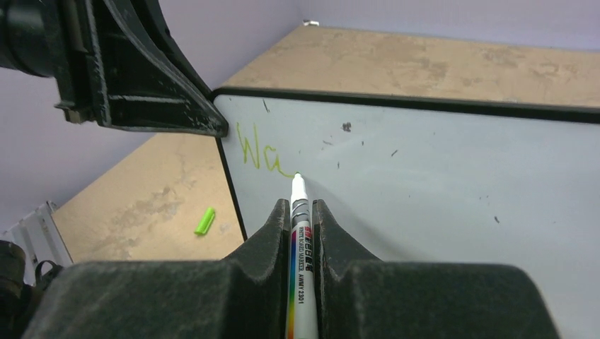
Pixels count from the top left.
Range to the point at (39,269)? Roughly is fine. 16 in
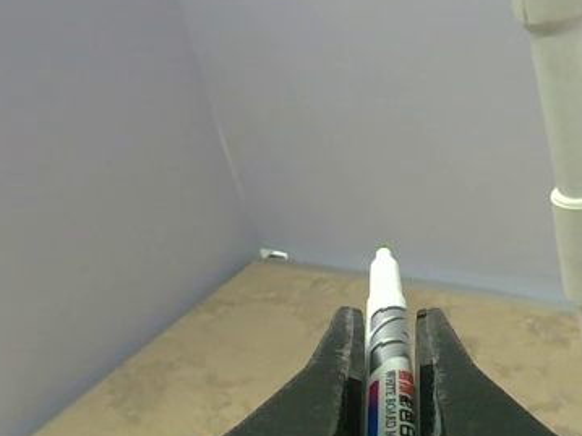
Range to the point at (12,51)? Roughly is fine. 34 in
